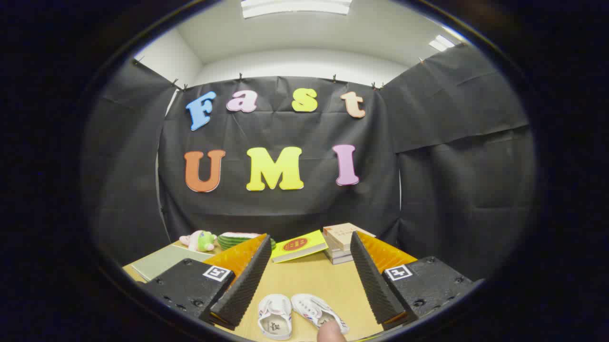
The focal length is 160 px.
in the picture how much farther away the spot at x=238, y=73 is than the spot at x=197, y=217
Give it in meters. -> 0.244 metres
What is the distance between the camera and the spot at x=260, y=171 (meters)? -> 0.992 metres
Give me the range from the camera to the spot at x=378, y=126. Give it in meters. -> 1.140 metres
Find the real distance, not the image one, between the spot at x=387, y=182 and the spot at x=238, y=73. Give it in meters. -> 1.793 metres
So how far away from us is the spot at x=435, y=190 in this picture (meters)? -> 0.768 metres
